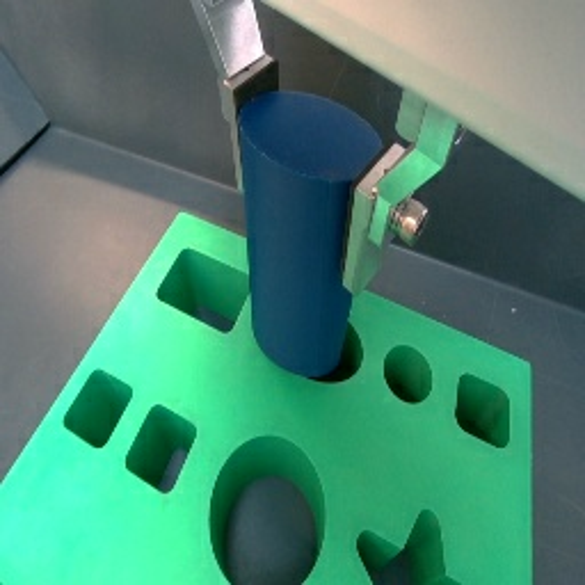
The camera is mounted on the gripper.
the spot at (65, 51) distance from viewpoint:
32.0 cm
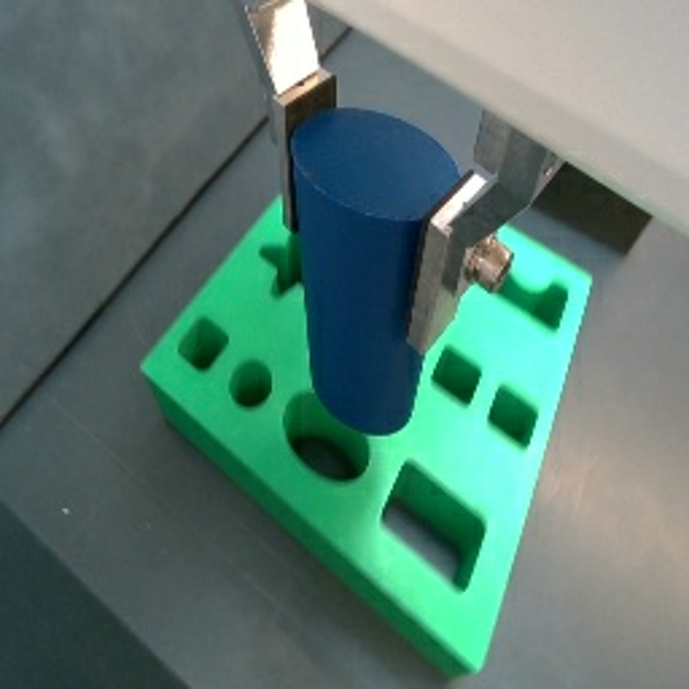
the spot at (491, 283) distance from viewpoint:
11.9 cm
